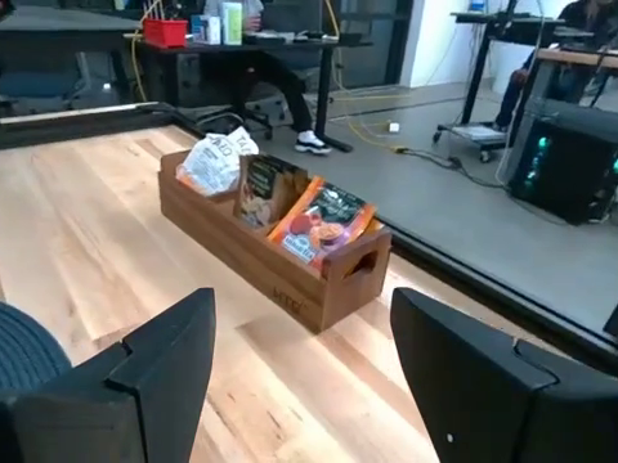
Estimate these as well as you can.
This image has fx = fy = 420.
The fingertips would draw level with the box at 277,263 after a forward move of 19 centimetres.
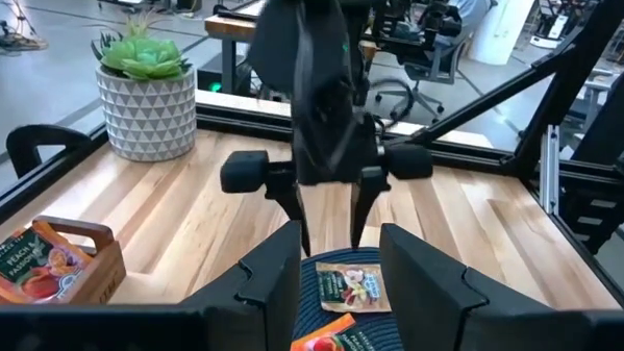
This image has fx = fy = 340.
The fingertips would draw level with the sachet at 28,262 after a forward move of 14 centimetres.
